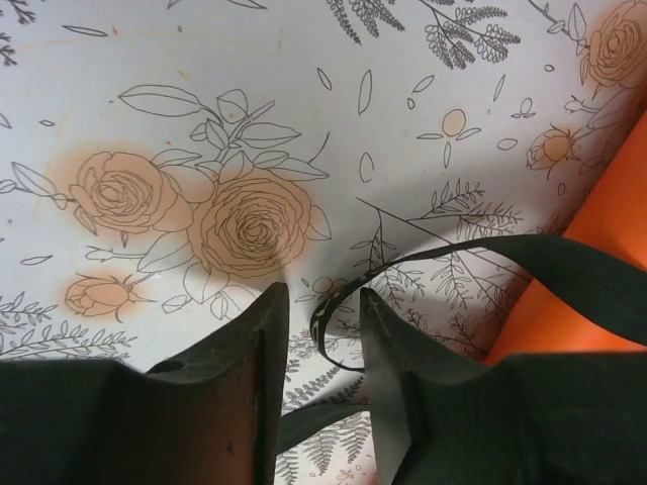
Prompt: Report the depth value at the paper located at (607, 202). Measure in cm.
Response: Around 13.8 centimetres.

Prompt: Tell me whether the paper located at (607, 202) sits left of the fingers.
Response: No.

